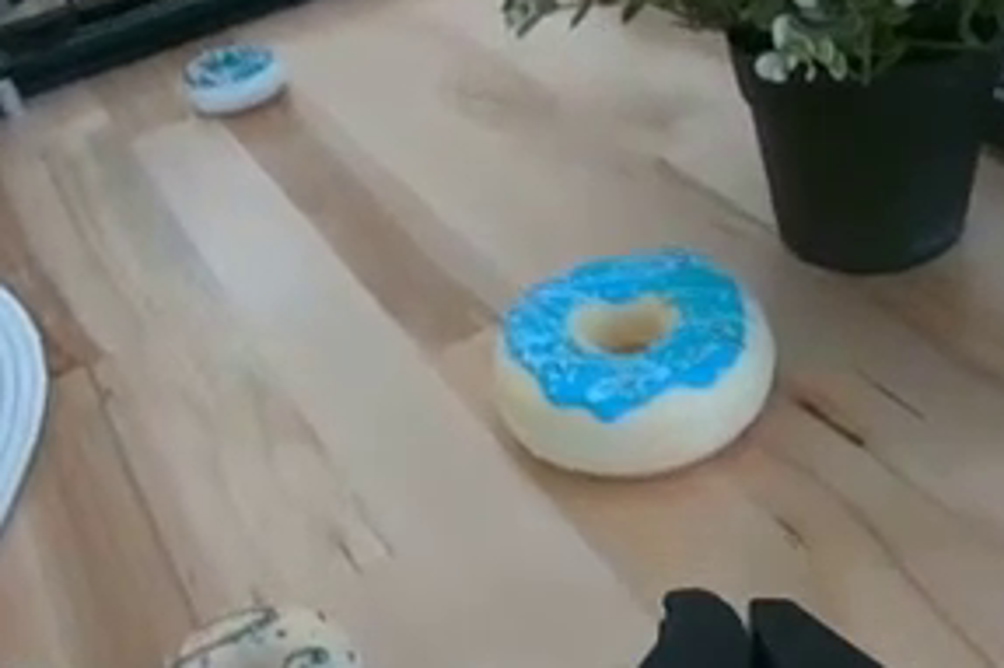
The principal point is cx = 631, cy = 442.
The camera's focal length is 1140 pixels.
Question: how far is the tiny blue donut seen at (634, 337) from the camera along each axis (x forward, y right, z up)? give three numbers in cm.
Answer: (33.6, 0.0, 3.1)

